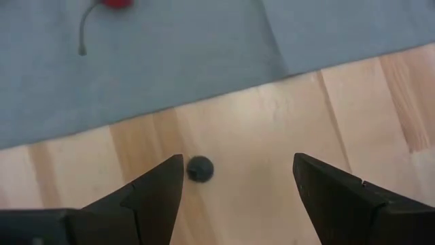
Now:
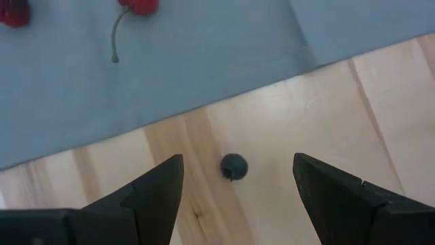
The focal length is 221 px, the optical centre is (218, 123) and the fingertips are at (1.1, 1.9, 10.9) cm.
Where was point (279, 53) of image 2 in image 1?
[252, 60]
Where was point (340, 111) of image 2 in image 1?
[307, 120]
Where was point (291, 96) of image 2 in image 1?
[262, 102]
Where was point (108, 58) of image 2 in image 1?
[74, 51]
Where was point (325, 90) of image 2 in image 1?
[294, 98]
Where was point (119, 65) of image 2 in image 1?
[86, 59]
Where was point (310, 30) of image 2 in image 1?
[283, 40]
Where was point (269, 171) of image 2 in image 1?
[238, 174]
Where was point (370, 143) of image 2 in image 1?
[333, 152]
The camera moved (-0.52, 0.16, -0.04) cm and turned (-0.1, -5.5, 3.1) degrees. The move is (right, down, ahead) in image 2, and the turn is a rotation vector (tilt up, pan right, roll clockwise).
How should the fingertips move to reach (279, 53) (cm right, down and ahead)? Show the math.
Same point in image 1: (252, 60)
Lens distortion: small
With the camera's turn undone = (252, 60) rotated by (0.1, 5.5, -3.1) degrees = (271, 56)
Disparity in x = 271 - 279 = -8 px, too small to triangulate
Estimated depth: about 13.3 cm
Right of the camera = (x - centre x) * depth / focal length = (279 - 218) * 13.3 / 221 = 3.7 cm
Down from the camera = (y - centre y) * depth / focal length = (53 - 123) * 13.3 / 221 = -4.2 cm
Offset = (right, down, depth) - fingertips = (3.7, -4.2, 13.3) - (1.1, 1.9, 10.9) = (2.6, -6.1, 2.4) cm
Between the fingers? no
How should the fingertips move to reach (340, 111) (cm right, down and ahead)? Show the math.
Same point in image 1: (307, 120)
Lens distortion: small
With the camera's turn undone = (307, 120) rotated by (0.1, 5.5, -3.1) degrees = (332, 114)
Disparity in x = 332 - 340 = -8 px, too small to triangulate
Estimated depth: about 13.3 cm
Right of the camera = (x - centre x) * depth / focal length = (340 - 218) * 13.3 / 221 = 7.3 cm
Down from the camera = (y - centre y) * depth / focal length = (111 - 123) * 13.3 / 221 = -0.7 cm
Offset = (right, down, depth) - fingertips = (7.3, -0.7, 13.3) - (1.1, 1.9, 10.9) = (6.2, -2.6, 2.4) cm
Between the fingers? no
